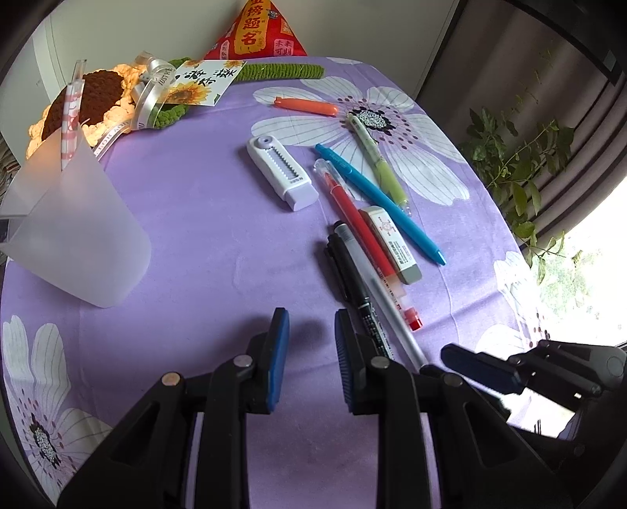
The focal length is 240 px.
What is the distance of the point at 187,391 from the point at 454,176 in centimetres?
28.1

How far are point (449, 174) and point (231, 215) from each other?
219 millimetres

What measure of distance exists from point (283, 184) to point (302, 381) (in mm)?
124

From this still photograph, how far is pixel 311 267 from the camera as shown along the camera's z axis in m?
0.150

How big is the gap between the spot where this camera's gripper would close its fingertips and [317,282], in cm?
2.4

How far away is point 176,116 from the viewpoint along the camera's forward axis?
178 mm

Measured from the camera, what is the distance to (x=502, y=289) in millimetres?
166

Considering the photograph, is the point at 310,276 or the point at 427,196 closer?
the point at 310,276

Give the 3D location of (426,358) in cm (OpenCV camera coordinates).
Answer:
(7.2, 6.7, 13.3)

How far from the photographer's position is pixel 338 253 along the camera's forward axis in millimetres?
147

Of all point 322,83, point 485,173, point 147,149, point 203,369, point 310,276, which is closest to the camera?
point 203,369

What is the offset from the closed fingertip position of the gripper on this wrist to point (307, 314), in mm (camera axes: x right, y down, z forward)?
(-4, -1, 6)

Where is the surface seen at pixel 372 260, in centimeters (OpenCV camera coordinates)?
(3.7, 0.3, 15.3)

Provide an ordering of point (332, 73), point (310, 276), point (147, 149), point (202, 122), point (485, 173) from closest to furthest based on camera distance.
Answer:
point (310, 276)
point (147, 149)
point (202, 122)
point (332, 73)
point (485, 173)

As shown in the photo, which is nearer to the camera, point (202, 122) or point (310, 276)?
point (310, 276)

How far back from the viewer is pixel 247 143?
0.577 feet

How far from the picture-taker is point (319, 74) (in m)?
0.262

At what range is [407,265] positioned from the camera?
15.0 centimetres

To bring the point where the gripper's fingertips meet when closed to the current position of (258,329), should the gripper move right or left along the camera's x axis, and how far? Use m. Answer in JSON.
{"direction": "left", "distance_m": 0.032}

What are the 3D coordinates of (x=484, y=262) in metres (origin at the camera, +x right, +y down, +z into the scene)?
(0.150, 0.006, 0.174)

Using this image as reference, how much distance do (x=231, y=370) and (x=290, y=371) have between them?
5.7cm

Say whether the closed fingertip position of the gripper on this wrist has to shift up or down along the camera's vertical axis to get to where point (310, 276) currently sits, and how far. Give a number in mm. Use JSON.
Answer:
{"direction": "up", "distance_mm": 22}

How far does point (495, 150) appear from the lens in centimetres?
35.4

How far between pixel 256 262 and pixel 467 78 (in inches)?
32.61

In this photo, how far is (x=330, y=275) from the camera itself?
0.150 metres

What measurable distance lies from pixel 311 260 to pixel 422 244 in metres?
0.084

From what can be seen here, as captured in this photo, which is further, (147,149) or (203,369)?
(147,149)
